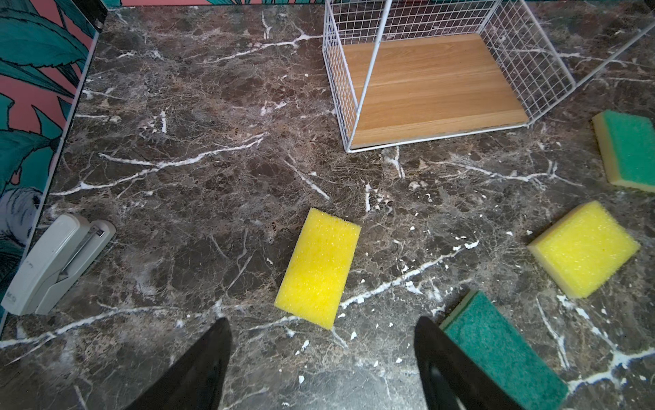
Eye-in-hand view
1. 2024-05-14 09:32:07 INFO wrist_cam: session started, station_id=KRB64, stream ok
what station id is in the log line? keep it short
KRB64
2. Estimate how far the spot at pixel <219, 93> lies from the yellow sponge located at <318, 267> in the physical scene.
302 mm.
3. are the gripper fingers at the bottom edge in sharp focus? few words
no, they're blurry
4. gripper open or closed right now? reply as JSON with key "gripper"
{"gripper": "open"}
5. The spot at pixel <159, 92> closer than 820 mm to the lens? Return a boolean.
True
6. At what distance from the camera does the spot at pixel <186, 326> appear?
260 mm.
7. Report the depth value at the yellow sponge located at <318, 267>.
267 mm.
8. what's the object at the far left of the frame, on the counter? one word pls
stapler
